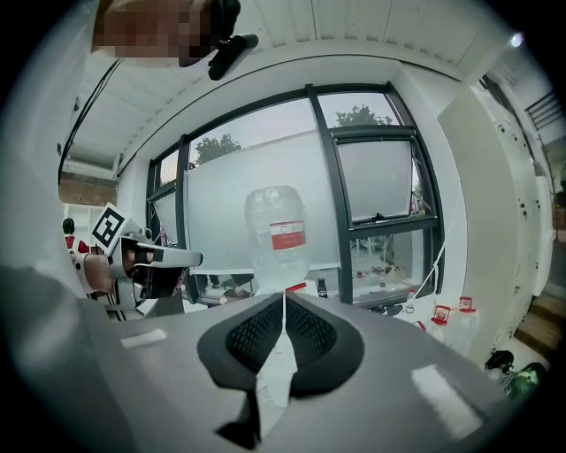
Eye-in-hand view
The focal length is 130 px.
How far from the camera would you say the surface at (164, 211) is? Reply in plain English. The depth of the surface at (164, 211) is 160.3 centimetres.
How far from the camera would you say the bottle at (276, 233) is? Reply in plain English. The depth of the bottle at (276, 233) is 49.2 centimetres.
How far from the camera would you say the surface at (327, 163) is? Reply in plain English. The depth of the surface at (327, 163) is 98.3 centimetres.
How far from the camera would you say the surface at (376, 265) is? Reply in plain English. The depth of the surface at (376, 265) is 108.6 centimetres.
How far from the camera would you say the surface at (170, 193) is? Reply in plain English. The depth of the surface at (170, 193) is 153.6 centimetres.
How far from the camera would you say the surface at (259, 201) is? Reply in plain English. The depth of the surface at (259, 201) is 51.5 centimetres.
